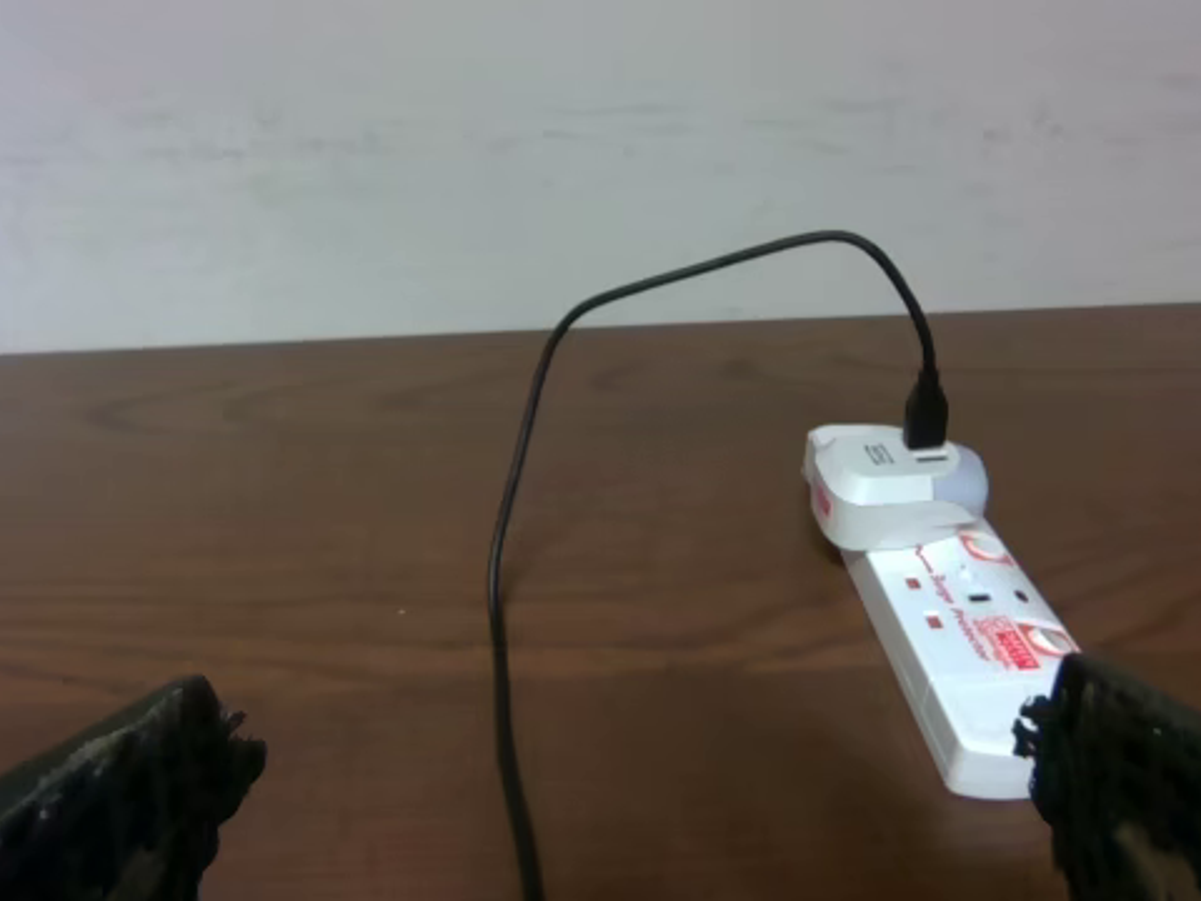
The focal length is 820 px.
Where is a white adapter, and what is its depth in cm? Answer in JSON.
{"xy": [969, 629], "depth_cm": 30.1}
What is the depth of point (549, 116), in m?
0.55
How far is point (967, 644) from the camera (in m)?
0.30
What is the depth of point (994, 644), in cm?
29.5
